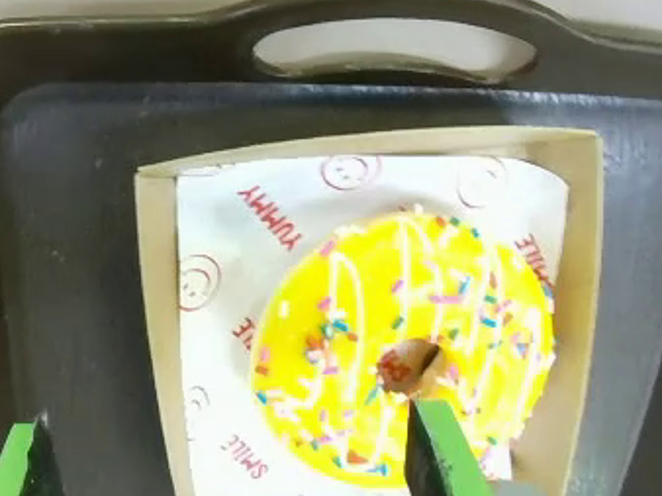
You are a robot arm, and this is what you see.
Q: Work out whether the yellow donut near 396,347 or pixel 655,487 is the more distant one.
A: Pixel 655,487
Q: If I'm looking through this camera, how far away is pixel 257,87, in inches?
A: Around 8.3 inches
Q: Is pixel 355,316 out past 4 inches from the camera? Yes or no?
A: Yes
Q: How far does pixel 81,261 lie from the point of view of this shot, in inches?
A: Around 8.7 inches
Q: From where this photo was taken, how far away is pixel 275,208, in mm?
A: Around 203 millimetres
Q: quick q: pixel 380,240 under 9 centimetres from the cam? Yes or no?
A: No
